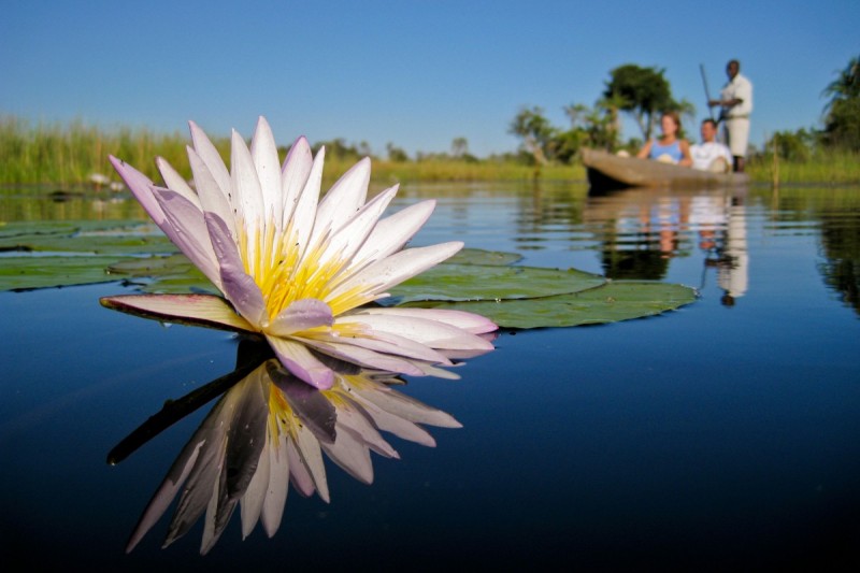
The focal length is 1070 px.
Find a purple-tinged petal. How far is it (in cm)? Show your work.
Pixel: (417, 330)
Opposite edges: (339, 316), (491, 345)
Size in pixels = sqrt((491 - 339)**2 + (345 - 316)**2) = 155 px
True size ~ 6.1 cm
Distance from the camera = focal length * true size / size in pixels = 1070 * 6.1 / 155 = 42.1 cm
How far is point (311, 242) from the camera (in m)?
0.44
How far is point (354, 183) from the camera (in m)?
0.46
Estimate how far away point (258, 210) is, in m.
0.43
